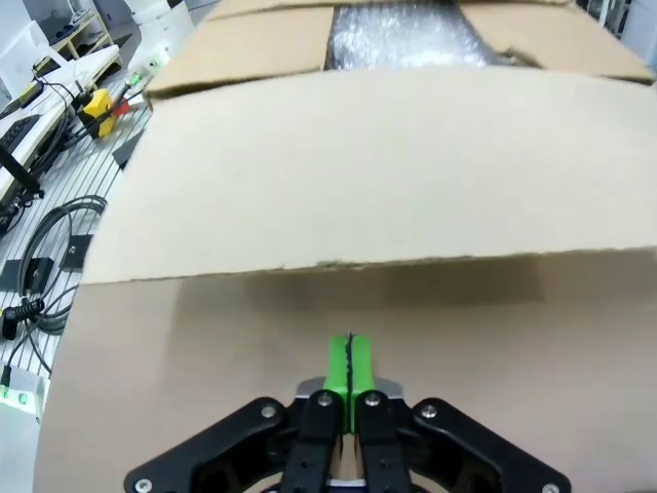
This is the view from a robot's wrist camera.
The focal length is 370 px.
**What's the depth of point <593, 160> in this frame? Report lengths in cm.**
12.9 cm

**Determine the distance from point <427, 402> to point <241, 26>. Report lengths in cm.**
28.5 cm

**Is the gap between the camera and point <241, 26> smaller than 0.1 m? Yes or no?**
no

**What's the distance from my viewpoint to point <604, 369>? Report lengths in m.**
0.170 m

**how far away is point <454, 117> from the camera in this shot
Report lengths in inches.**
6.0 in

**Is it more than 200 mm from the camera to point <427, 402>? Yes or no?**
no

